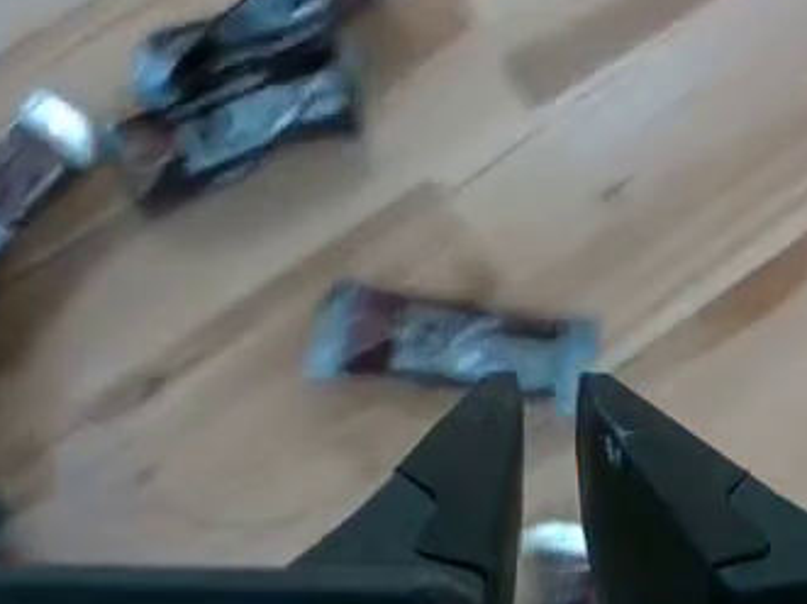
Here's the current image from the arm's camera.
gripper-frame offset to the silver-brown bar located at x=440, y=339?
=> Left 0.024 m, down 0.049 m, forward 0.132 m.
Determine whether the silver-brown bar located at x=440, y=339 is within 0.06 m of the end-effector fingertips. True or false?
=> False.
